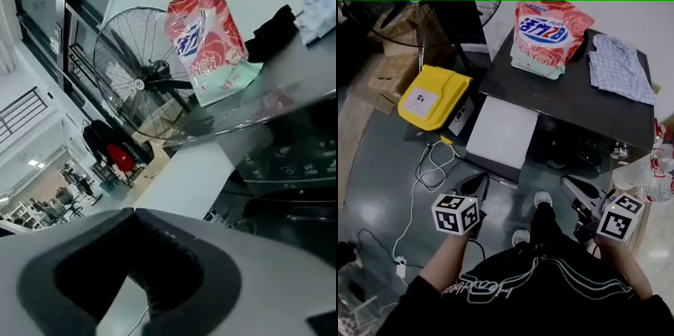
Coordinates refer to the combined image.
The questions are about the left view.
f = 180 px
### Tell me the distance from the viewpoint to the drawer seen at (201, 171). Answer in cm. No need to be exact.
About 34 centimeters.

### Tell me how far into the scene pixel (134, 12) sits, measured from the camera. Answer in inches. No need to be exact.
About 27 inches.

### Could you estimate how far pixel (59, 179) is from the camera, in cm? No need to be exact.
About 478 centimeters.

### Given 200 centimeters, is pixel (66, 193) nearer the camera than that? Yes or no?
No.

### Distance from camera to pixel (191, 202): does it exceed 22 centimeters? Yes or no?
Yes.

